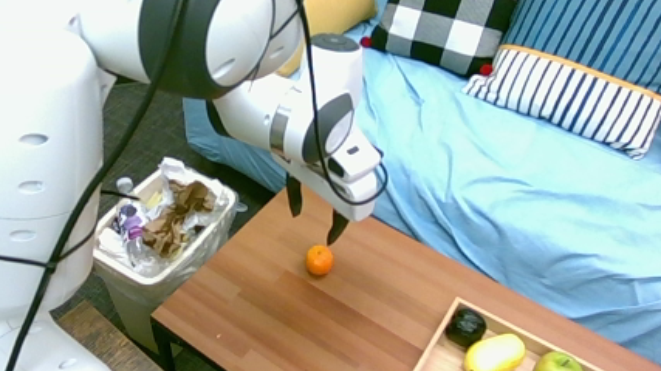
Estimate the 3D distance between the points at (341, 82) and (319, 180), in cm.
19.2
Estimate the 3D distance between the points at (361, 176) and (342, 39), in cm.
19.3
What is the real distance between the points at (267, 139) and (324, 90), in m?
0.094
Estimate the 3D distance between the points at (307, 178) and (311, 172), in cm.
2.0
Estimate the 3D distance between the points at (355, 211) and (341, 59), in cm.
22.6
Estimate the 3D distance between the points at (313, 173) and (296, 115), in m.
0.204
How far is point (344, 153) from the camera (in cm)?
85.5
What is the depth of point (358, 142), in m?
0.870
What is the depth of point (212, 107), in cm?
78.6
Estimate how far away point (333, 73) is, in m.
0.764
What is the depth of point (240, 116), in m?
0.778
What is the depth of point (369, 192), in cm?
87.7
